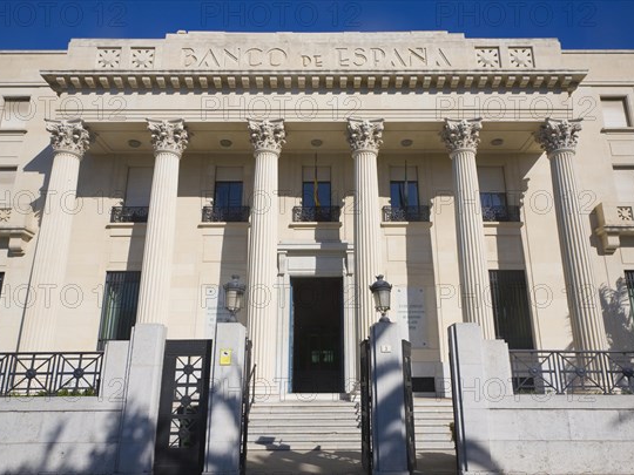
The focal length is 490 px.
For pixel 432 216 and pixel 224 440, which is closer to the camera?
pixel 224 440

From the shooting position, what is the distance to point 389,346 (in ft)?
31.2

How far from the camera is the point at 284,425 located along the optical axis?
13.6m

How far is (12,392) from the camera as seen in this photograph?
1031cm

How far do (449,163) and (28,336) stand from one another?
58.4ft

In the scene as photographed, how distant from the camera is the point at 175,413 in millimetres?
9337

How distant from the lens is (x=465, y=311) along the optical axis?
17.3 meters

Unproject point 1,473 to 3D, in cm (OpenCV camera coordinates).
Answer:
(-567, 425, 887)

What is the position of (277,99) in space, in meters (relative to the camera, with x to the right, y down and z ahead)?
(-1.54, -5.44, 19.37)

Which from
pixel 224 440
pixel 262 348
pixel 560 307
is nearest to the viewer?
pixel 224 440

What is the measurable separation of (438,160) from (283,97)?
7459mm

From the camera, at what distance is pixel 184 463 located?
8955 millimetres

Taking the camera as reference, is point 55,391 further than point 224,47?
No

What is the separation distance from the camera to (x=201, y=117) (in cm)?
1924

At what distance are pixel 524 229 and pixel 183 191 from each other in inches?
580

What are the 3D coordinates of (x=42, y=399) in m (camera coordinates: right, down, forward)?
(-5.16, 3.05, 9.28)

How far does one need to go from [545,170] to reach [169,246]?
1623cm

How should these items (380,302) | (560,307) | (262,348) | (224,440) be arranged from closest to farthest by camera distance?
(224,440)
(380,302)
(262,348)
(560,307)

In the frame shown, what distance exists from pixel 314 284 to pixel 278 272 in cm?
203

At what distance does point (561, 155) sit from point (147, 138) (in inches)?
654

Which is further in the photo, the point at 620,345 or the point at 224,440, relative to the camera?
the point at 620,345

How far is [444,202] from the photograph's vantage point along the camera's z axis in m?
21.4

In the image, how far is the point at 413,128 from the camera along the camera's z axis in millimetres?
19713
